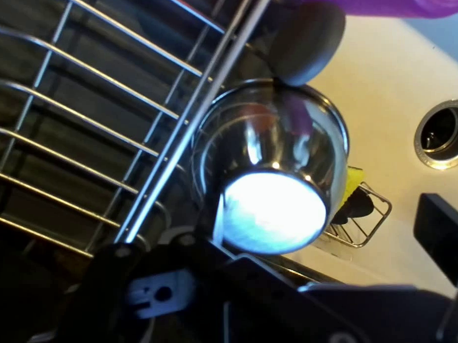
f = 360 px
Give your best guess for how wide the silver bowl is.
About 8cm.
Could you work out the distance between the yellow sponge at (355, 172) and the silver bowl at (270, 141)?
About 25cm.
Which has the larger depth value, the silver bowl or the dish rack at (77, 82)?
The dish rack.
